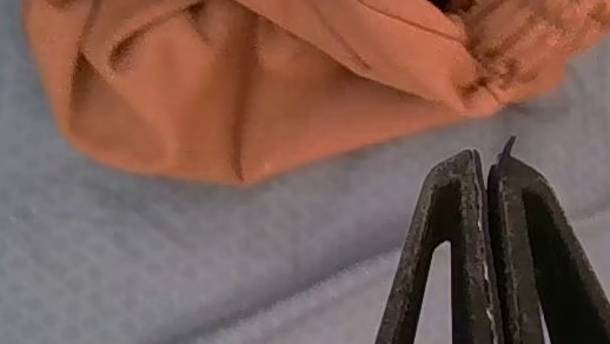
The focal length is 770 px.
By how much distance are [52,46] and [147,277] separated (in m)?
0.091

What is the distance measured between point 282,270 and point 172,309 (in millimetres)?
44

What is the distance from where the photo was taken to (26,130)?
0.290 m

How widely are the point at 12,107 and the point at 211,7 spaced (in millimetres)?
82

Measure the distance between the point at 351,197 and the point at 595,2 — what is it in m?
0.122

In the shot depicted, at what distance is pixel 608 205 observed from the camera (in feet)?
1.087

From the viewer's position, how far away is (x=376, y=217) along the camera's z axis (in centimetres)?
31.2

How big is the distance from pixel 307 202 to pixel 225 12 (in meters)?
0.082

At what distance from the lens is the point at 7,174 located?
0.947ft

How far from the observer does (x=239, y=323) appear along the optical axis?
0.299 m

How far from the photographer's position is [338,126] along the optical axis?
0.294 metres

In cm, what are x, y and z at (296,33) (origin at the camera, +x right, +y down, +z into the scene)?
(-0.2, -4.6, 26.1)

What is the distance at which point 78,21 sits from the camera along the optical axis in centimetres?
25.4

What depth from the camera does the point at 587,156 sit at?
1.087ft

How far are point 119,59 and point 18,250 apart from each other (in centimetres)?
8.4

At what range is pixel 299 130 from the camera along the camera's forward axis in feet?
0.961

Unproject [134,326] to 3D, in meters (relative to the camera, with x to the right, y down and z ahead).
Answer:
(-0.062, 0.058, 0.294)

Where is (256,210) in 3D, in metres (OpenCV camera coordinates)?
(-0.018, 0.015, 0.304)
